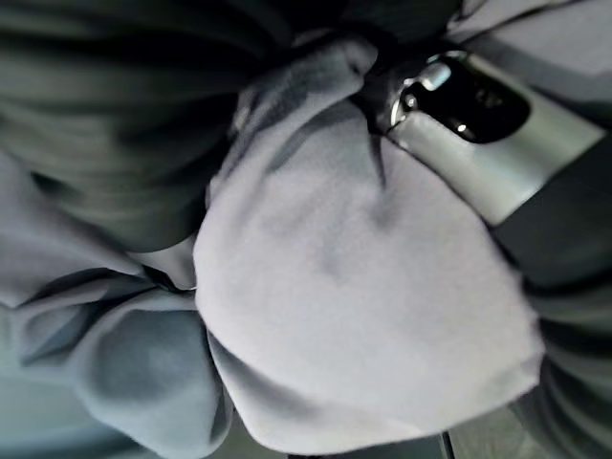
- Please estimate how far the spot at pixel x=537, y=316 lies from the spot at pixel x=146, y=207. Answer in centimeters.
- ~9.6 centimetres
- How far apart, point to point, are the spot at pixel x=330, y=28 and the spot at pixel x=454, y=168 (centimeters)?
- ~4.7 centimetres
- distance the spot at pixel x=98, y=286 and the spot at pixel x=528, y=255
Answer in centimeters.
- ~10.7 centimetres
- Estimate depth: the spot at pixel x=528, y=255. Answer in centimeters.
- ~6.9 centimetres
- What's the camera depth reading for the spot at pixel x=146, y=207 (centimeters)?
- ~6.7 centimetres
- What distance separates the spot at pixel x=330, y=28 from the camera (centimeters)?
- ~7.6 centimetres
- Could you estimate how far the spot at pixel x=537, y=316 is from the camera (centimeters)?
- ~7.3 centimetres
